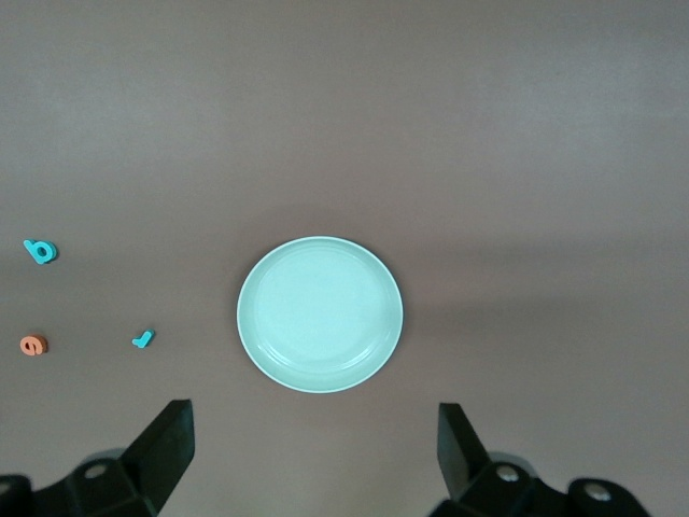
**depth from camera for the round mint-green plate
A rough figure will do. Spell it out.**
Twenty inches.

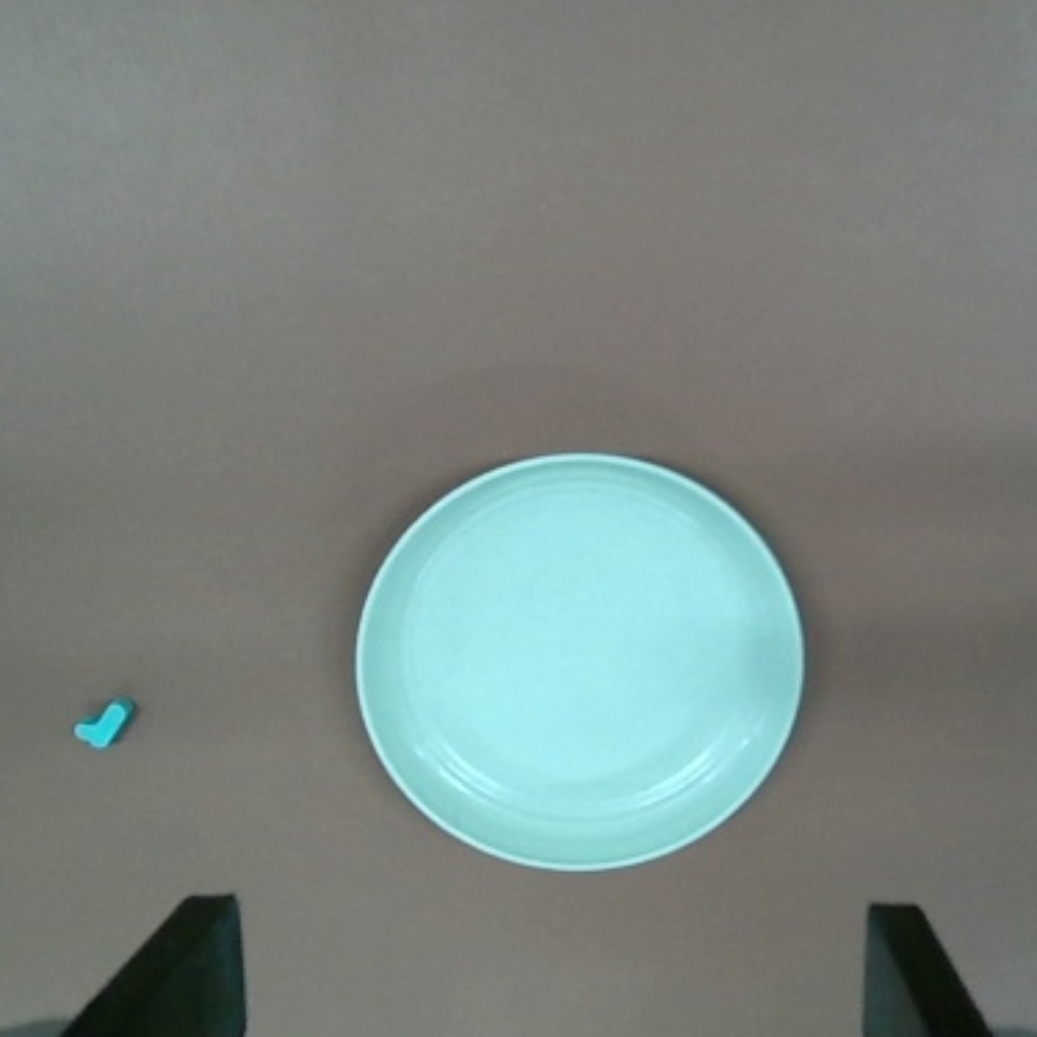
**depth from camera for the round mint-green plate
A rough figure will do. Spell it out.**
Nineteen inches.

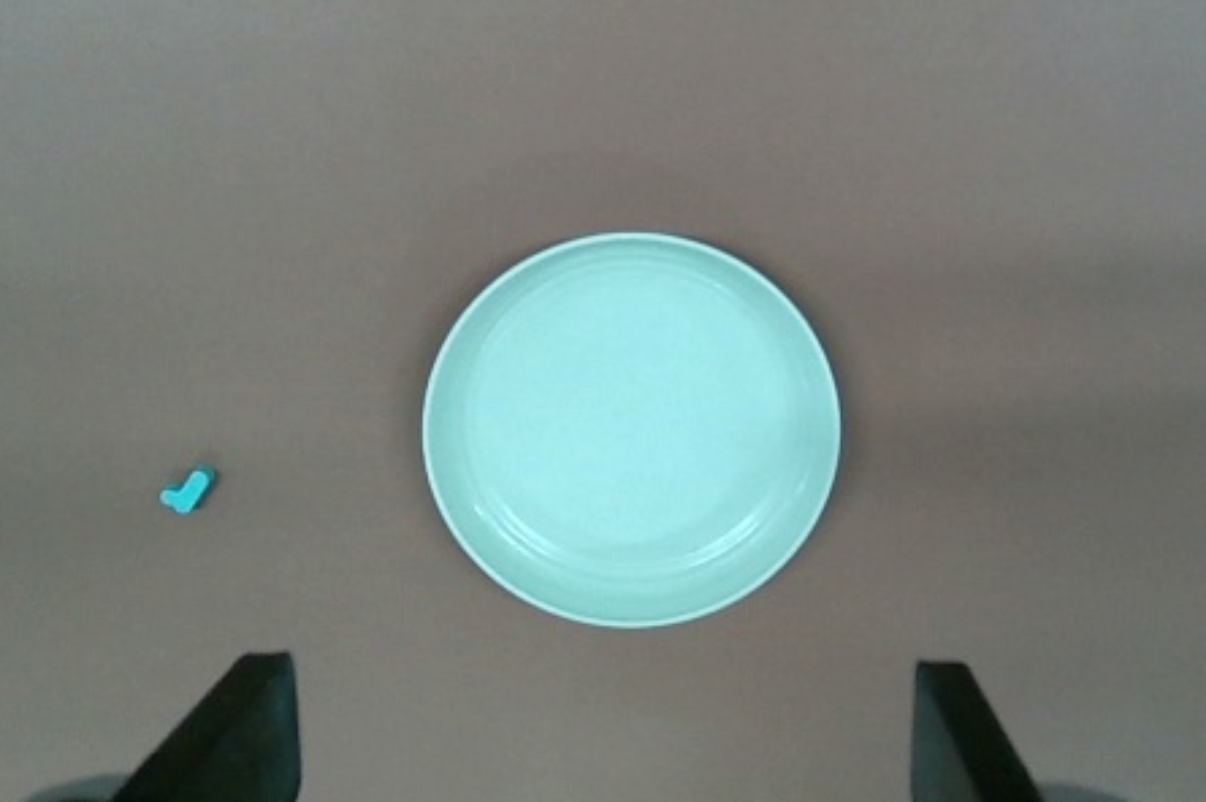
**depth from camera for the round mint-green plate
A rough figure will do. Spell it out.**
Twenty inches.

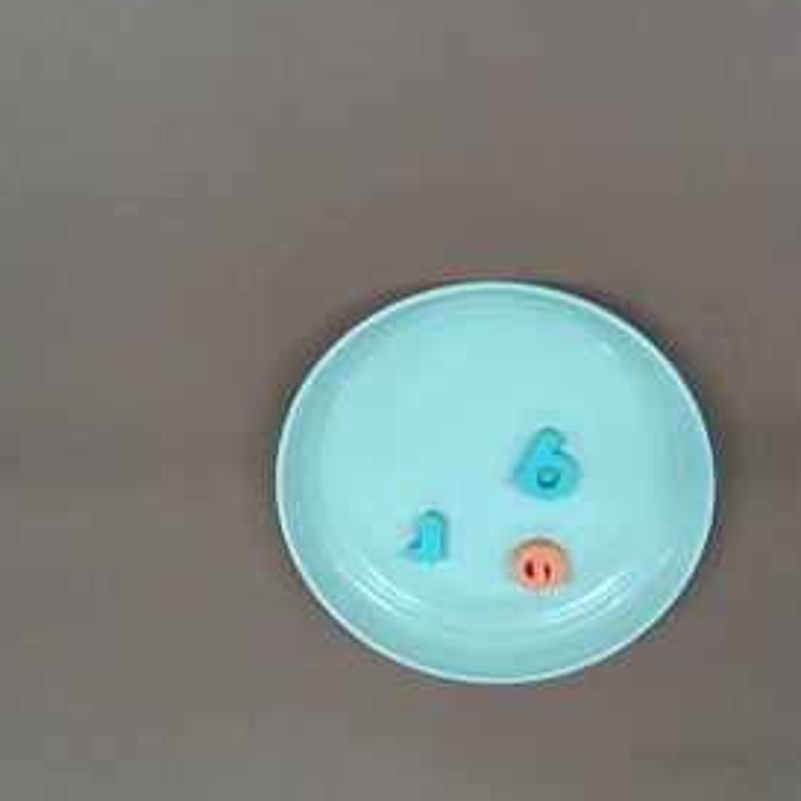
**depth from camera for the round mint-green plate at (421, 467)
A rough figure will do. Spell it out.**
Twenty-one inches.

